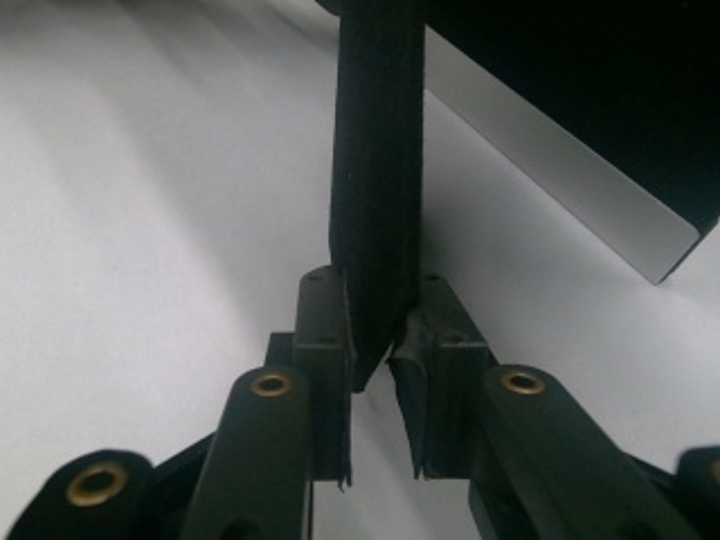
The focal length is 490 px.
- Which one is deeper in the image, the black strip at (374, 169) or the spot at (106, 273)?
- The spot at (106, 273) is deeper.
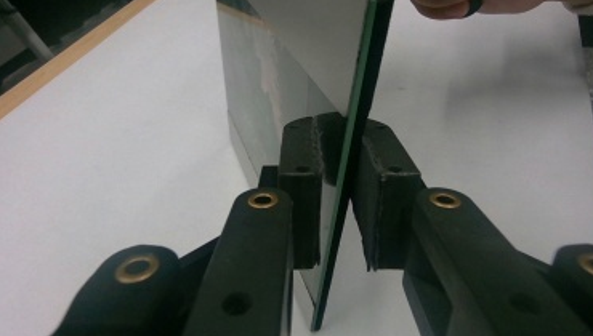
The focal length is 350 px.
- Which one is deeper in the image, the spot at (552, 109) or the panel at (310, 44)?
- The spot at (552, 109) is deeper.
